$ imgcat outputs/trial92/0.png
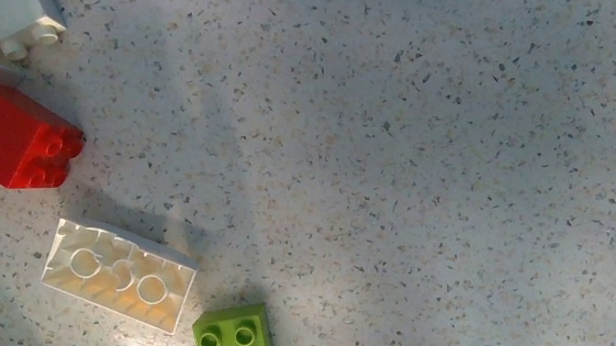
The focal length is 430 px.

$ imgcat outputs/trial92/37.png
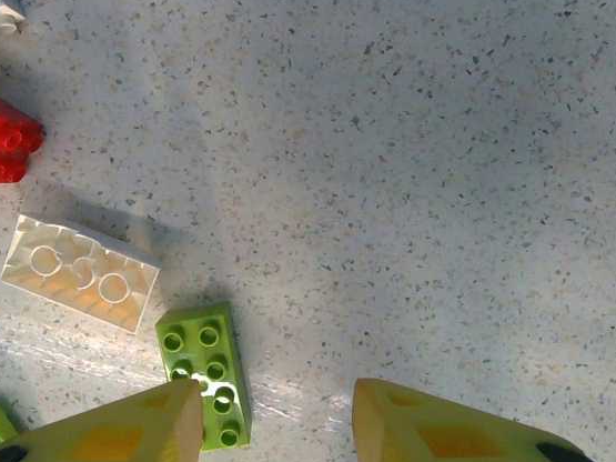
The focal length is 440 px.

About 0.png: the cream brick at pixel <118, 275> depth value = 7 inches
